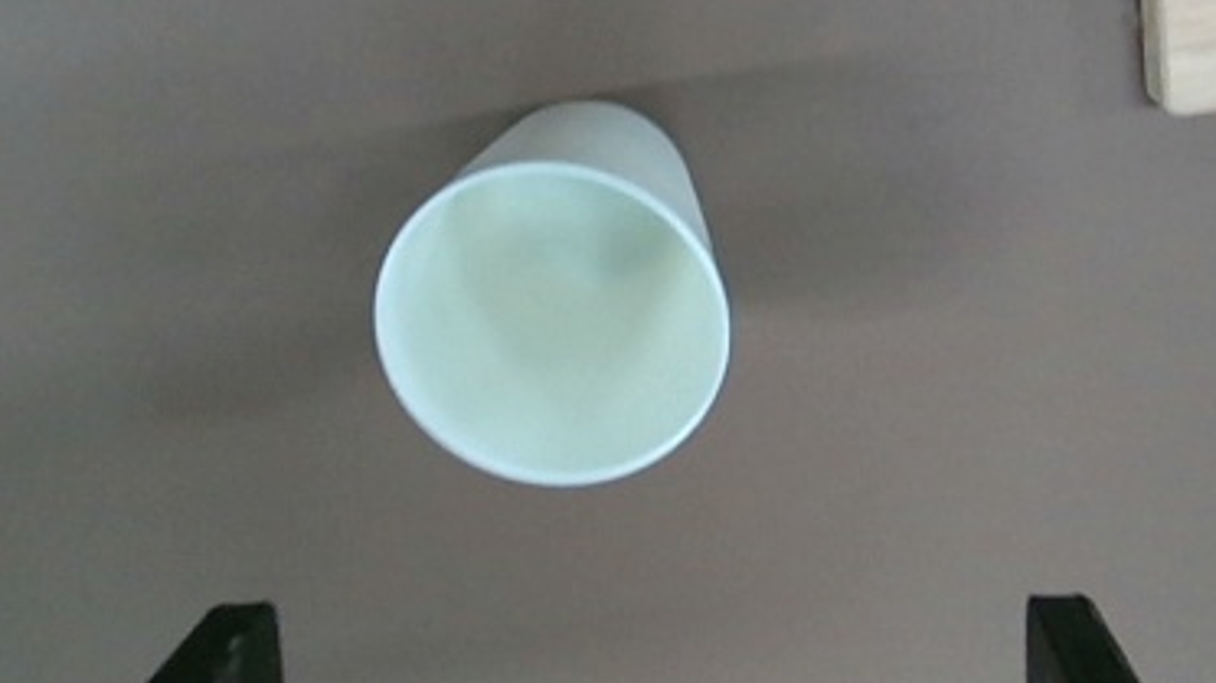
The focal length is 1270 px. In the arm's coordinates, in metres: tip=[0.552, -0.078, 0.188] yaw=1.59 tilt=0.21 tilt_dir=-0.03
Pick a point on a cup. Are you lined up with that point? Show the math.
Cup: at (550, 302)
Spot straight below the gripper: (694, 160)
Gap right in the image ≈ -0.038 m
Gap up in the image ≈ -0.031 m
Image right, in the arm's axes = (cos(yaw), sin(yaw)) = (cos(1.59), sin(1.59)) = (-0.019, 1.000)
Image up, in the arm's axes = (-sin(yaw), cos(yaw)) = (-1.000, -0.019)
Move = gap right × image right + gap up × image up = -0.038 × (-0.019, 1.000) + (-0.031) × (-1.000, -0.019) = (0.032, -0.037) m
Target = tip + move = (0.552, -0.078) + (0.032, -0.037) = (0.584, -0.115) m
Length of the move = √(0.032² + (-0.037)²) = 0.049 m
Lined up (within 0.02 m)? 0.049 ≥ 0.02, so no
